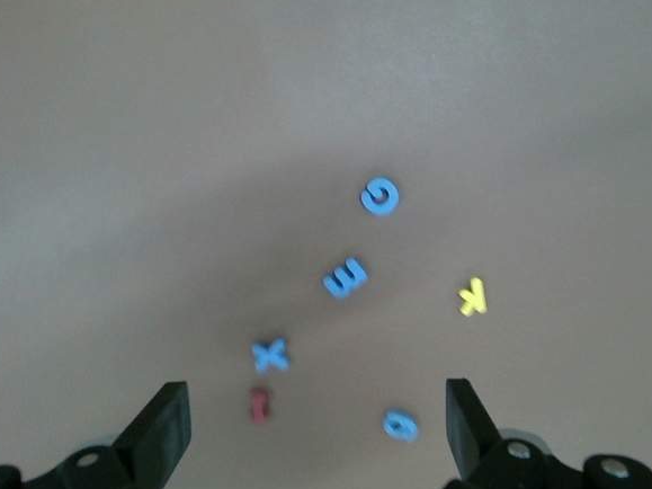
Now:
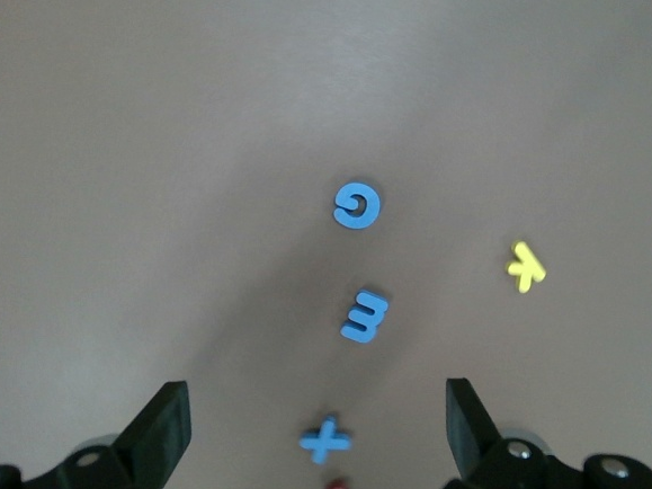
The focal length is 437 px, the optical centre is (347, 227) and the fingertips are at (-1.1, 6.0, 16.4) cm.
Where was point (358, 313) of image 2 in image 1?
[342, 272]
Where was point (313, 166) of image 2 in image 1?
[362, 154]
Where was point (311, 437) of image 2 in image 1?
[261, 346]
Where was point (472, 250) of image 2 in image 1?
[443, 267]
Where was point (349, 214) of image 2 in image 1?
[372, 200]
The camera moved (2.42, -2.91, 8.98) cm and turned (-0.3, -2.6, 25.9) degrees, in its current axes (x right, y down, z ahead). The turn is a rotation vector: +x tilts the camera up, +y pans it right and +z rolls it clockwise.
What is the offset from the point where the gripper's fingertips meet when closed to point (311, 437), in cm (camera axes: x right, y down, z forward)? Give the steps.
Match in image 1: (261, 346)
Lens distortion: small
Without the rotation = (261, 346) rotated by (0.3, 2.6, -25.9) degrees = (340, 364)
Disparity in y = 364 - 437 = -73 px
Pixels from centre = 364 - 227 = 137 px
Depth = (focal length × move down - pixels from centre × move ahead) / disparity = (437 × (-2.91) - 137 × 8.98) / (-73) = (-1271.67 - 1230.26) / (-73) = -2501.93 / (-73) = 34.3 cm
Right of the camera ≈ -2.8 cm
Down from the camera ≈ 16.6 cm
From the fingertips = (right, down, depth) - fingertips = (-2.8, 16.6, 34.3) - (-1.1, 6.0, 16.4) = (-1.7, 10.6, 17.9) cm
Between the fingers? no
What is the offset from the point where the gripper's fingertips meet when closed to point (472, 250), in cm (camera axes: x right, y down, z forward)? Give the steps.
Match in image 1: (443, 267)
Lens distortion: small
Without the rotation = (443, 267) rotated by (0.3, 2.6, -25.9) degrees = (471, 214)
Disparity in y = 214 - 250 = -36 px
Pixels from centre = 214 - 227 = -13 px
Depth = (focal length × move down - pixels from centre × move ahead) / disparity = (437 × (-2.91) - (-13) × 8.98) / (-36) = (-1271.67 - (-116.74)) / (-36) = -1154.93 / (-36) = 32.1 cm
Right of the camera = (x - centre x) × depth / focal length = (472 - 347) × 32.1 / 437 = 9.2 cm
Down from the camera = (y - centre y) × depth / focal length = (250 - 227) × 32.1 / 437 = 1.7 cm
From the fingertips = (right, down, depth) - fingertips = (9.2, 1.7, 32.1) - (-1.1, 6.0, 16.4) = (10.3, -4.3, 15.7) cm
Between the fingers? no
